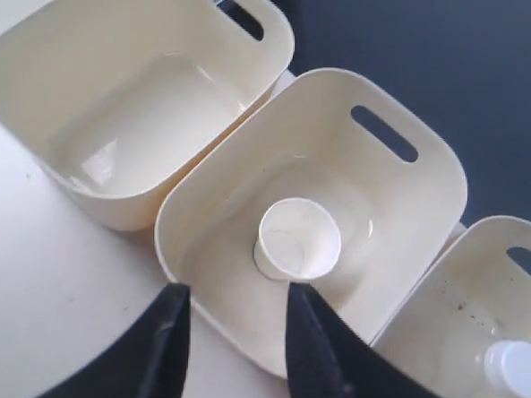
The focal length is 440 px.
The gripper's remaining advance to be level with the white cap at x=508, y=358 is 144 mm.
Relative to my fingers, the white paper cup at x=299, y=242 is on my right.
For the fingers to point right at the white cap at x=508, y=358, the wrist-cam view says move down.
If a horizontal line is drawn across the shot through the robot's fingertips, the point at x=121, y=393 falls below it.
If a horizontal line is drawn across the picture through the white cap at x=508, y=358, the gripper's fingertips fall above it.
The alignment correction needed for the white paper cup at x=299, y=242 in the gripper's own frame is 65 mm to the right and 139 mm down.
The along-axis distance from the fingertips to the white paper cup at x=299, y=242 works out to 323 mm.
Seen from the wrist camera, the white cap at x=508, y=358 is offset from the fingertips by 184 mm to the right.
